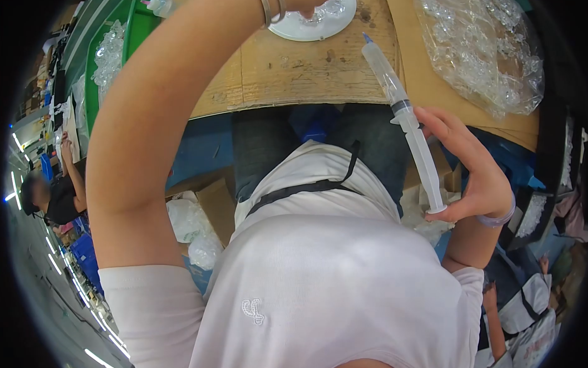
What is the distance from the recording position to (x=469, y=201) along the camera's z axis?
0.123 metres

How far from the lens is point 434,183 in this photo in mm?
144

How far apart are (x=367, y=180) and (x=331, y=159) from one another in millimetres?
73

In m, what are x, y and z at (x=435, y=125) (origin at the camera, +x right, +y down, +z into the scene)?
(0.120, -0.050, 0.126)

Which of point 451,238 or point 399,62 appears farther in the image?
point 451,238

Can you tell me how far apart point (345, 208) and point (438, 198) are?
0.124 m

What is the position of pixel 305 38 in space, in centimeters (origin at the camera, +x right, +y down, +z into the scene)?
(1.3, -19.3, 20.4)

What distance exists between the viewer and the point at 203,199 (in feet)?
2.739

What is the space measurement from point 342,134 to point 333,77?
0.643 ft

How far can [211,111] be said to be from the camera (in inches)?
10.60

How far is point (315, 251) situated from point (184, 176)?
55.18 inches

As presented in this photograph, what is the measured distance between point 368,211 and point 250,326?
0.203 meters

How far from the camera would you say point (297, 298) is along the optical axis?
0.410ft

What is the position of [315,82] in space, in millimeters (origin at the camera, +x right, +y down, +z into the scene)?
(27, -134, 229)

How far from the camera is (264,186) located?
33.4cm

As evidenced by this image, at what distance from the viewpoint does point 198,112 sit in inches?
10.76

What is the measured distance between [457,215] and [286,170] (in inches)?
10.53

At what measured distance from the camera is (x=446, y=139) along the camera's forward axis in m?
0.124

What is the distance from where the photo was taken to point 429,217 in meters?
0.148
